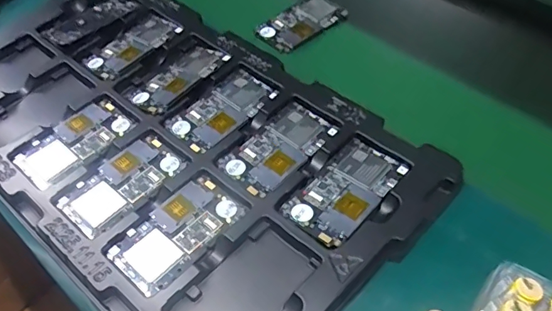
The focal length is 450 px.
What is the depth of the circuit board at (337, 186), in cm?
43.3
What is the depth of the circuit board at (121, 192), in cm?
46.3
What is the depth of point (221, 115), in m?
0.503
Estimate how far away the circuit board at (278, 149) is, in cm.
47.3
